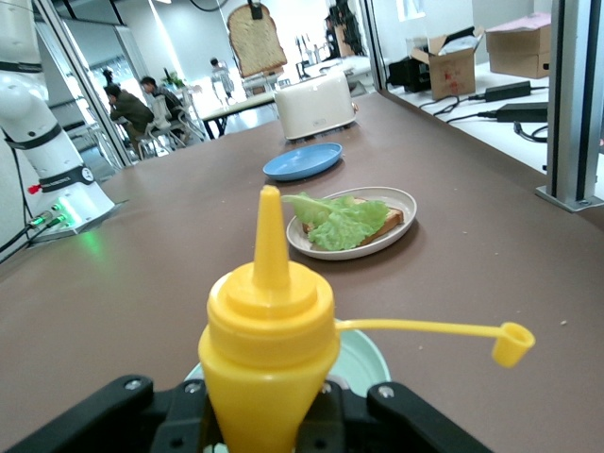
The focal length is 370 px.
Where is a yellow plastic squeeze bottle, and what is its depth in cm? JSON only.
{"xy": [269, 343], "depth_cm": 9.4}
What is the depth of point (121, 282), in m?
0.63
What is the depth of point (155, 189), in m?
1.14
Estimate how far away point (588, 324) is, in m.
0.31
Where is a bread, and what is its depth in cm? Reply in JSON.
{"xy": [394, 217], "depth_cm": 52.1}
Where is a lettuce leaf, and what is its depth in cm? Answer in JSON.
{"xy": [343, 222], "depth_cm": 51.0}
